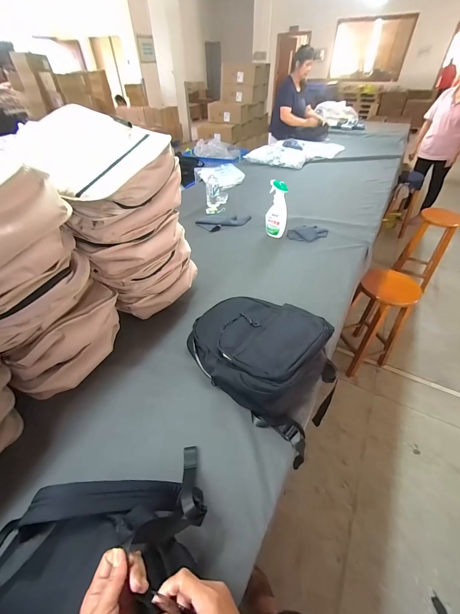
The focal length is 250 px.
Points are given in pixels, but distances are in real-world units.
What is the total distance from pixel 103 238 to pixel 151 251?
120 mm

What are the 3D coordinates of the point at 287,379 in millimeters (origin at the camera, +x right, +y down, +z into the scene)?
(124, 157, 548)

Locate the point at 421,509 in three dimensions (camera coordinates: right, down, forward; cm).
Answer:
(86.4, 91.2, 114.5)

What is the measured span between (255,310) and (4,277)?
0.603 metres

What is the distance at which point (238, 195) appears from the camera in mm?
1627

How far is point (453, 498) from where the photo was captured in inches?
45.67

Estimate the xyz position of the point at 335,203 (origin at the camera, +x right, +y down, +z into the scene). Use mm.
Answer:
(954, -941, 2298)

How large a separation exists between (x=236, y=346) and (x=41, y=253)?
47.7cm

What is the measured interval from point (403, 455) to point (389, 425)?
0.146 metres

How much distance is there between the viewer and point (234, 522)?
18.92 inches

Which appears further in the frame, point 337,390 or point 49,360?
point 337,390

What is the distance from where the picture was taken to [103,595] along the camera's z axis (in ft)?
0.913

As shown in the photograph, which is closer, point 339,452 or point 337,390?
point 339,452

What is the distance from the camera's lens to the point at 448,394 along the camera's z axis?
153.8 cm

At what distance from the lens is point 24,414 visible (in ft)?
2.037

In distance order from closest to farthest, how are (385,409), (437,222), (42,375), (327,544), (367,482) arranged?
(42,375) → (327,544) → (367,482) → (385,409) → (437,222)

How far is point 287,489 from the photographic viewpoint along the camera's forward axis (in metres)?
1.205

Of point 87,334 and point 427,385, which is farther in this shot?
point 427,385

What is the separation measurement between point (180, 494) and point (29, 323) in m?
0.468

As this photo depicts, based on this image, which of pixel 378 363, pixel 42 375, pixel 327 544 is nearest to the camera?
pixel 42 375

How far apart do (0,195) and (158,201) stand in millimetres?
317

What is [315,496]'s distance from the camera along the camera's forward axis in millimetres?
1187

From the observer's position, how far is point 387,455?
4.239 ft
